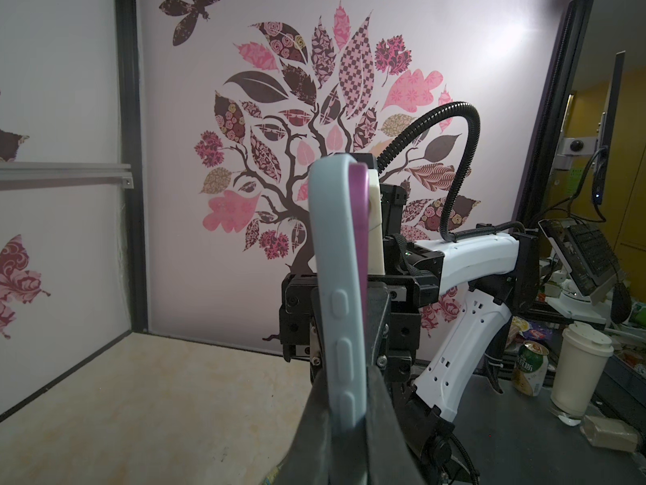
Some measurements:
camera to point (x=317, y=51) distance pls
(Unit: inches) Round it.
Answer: Estimated at 25 inches.
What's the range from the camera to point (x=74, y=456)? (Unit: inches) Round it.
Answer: I'd say 20 inches.
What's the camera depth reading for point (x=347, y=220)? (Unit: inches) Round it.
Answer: Point (x=347, y=220) sits about 2 inches away.
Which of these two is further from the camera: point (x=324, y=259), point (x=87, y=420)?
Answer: Probably point (x=87, y=420).
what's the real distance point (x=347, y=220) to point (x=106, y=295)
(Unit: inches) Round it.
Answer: 37 inches or so.
